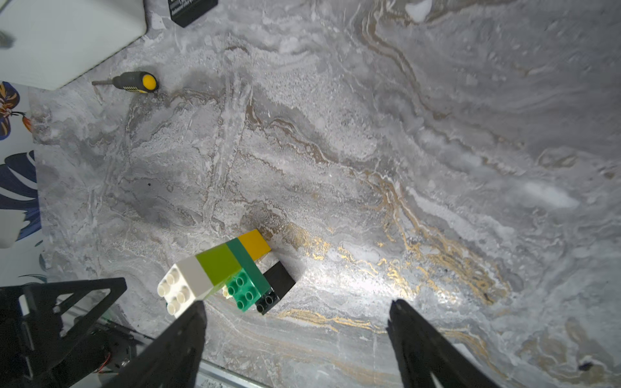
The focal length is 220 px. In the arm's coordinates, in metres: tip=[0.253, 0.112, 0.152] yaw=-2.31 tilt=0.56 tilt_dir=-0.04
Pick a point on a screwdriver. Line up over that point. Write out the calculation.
Screwdriver: at (135, 82)
Spot straight below the gripper: (354, 235)
Offset right in the picture ~ -0.307 m
Offset up in the picture ~ 0.183 m
Picture right, in the arm's axes = (cos(yaw), sin(yaw)) = (cos(-2.31), sin(-2.31)) = (-0.674, -0.739)
Picture up, in the arm's axes = (-sin(yaw), cos(yaw)) = (0.739, -0.674)
Move = offset right * picture right + offset up * picture up = -0.307 * (-0.674, -0.739) + 0.183 * (0.739, -0.674) = (0.342, 0.104) m
Goal = tip + move = (0.253, 0.112) + (0.342, 0.104) = (0.595, 0.216) m
Length of the move = sqrt(0.342**2 + 0.104**2) = 0.357 m
Lined up already (within 0.02 m)? 0.357 >= 0.02, so no
